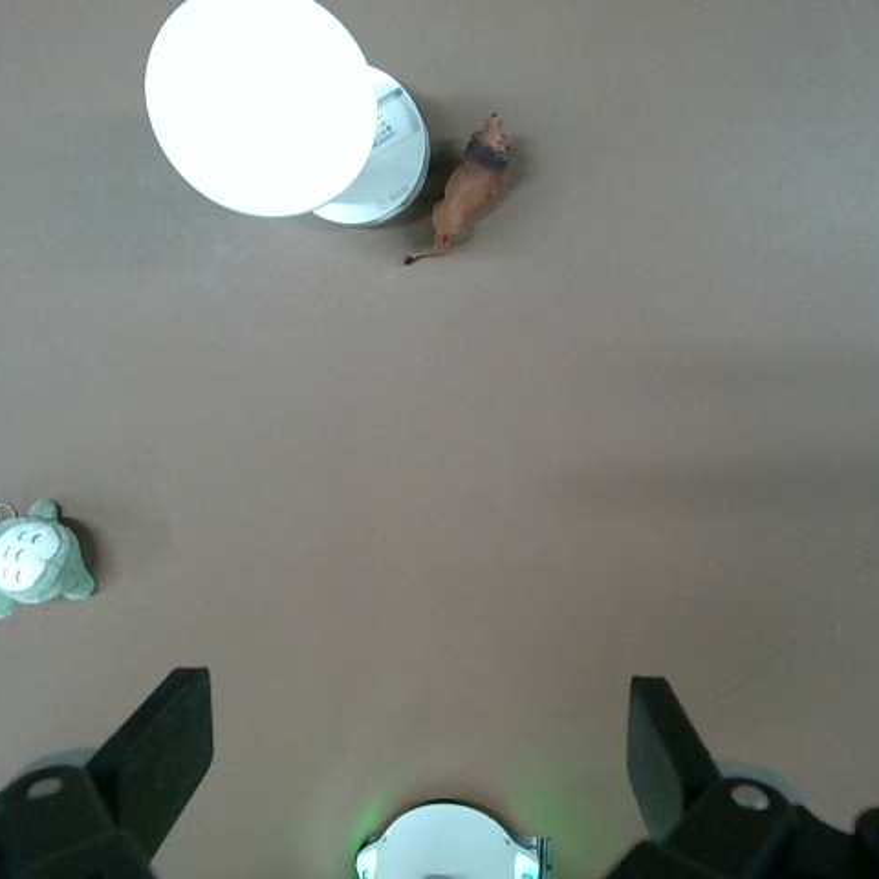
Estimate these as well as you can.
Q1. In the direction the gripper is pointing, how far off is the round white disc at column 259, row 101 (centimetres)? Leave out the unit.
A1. 21.9

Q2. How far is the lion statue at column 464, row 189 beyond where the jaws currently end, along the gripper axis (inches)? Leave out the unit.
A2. 15.1

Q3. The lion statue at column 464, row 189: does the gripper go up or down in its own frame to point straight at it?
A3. up

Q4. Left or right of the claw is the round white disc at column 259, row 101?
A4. left

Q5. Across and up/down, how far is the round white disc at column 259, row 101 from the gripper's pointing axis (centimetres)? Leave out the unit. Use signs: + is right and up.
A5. -9.6, 22.2

